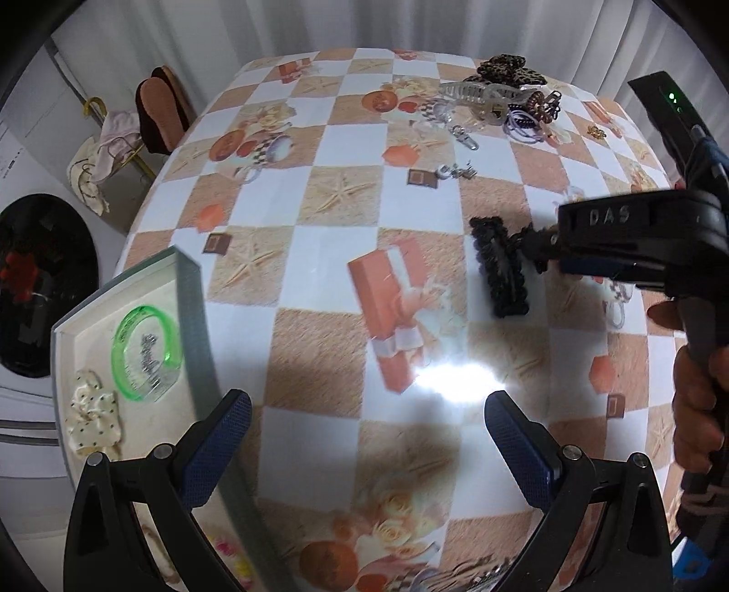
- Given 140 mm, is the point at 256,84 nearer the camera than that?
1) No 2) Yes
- 1
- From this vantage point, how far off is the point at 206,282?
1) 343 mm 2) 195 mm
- 2
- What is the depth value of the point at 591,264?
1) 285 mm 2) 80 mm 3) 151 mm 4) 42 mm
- 3
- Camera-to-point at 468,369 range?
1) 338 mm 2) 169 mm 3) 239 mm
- 2
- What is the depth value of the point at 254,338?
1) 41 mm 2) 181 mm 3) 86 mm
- 2
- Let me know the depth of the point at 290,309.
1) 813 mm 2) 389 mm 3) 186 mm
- 3
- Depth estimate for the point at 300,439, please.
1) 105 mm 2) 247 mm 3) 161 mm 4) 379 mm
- 3
